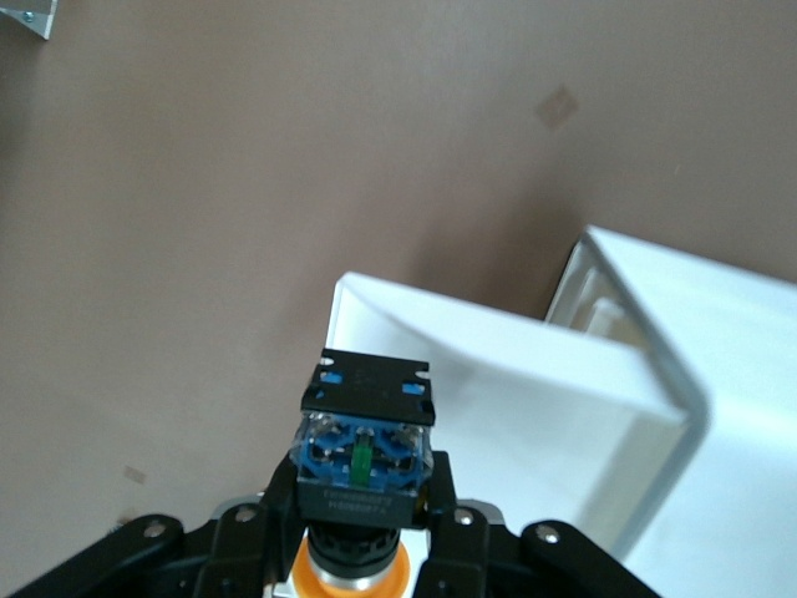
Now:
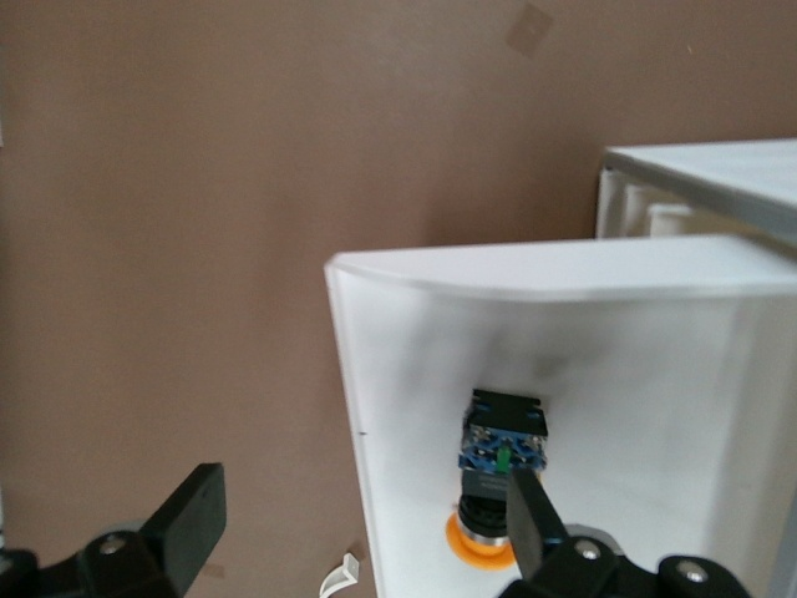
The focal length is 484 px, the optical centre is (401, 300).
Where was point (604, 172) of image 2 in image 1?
[578, 246]
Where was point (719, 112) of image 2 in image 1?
[683, 227]
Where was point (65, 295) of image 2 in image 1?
[70, 193]
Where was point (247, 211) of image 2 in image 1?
[266, 175]
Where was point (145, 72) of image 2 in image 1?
[211, 22]
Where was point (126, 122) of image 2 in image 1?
[179, 60]
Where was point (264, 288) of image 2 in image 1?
[260, 246]
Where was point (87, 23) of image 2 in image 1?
out of view
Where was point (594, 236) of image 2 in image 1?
[554, 292]
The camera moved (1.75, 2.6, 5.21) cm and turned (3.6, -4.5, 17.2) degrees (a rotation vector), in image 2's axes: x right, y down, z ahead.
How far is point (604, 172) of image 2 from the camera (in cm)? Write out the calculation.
Match in image 1: (578, 246)
Lens distortion: small
With the camera's turn undone = (578, 246) rotated by (-3.6, 4.5, -17.2) degrees = (600, 218)
Shift in y = 218 - 172 = 46 px
Pixels from centre = 218 - 300 = -82 px
Depth = (focal length * move down - pixels from centre * move ahead) / shift = (484 * 2.6 - (-82) * 5.21) / 46 = (1258.4 - (-427.22)) / 46 = 1685.62 / 46 = 36.6 cm
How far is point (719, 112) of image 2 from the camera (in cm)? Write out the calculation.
Match in image 1: (683, 227)
Lens distortion: small
With the camera's turn undone = (683, 227) rotated by (-3.6, 4.5, -17.2) degrees = (700, 166)
Shift in y = 166 - 112 = 54 px
Pixels from centre = 166 - 300 = -134 px
Depth = (focal length * move down - pixels from centre * move ahead) / shift = (484 * 2.6 - (-134) * 5.21) / 54 = (1258.4 - (-698.14)) / 54 = 1956.54 / 54 = 36.2 cm
